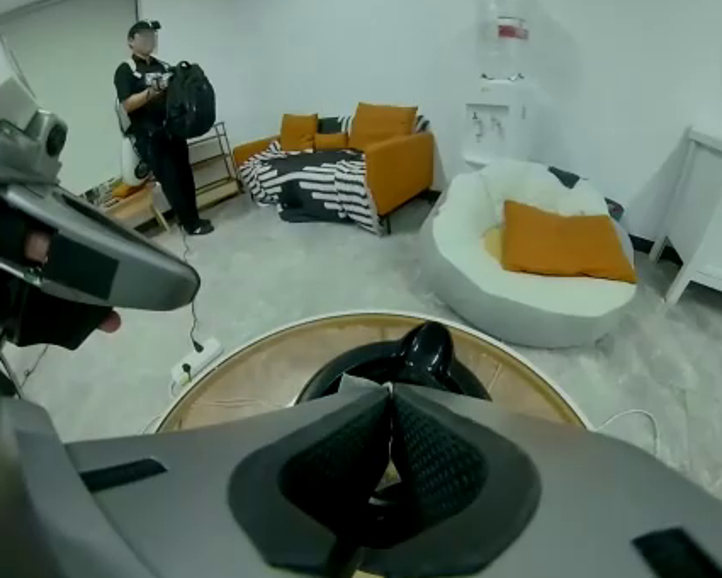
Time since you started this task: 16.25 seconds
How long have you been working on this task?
I have been working on this task for 16.25 seconds.

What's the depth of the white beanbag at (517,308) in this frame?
74.2 cm

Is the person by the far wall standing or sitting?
Standing.

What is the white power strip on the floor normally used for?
It is used to plug in and power several electrical devices from one outlet.

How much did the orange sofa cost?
I can't tell its price.

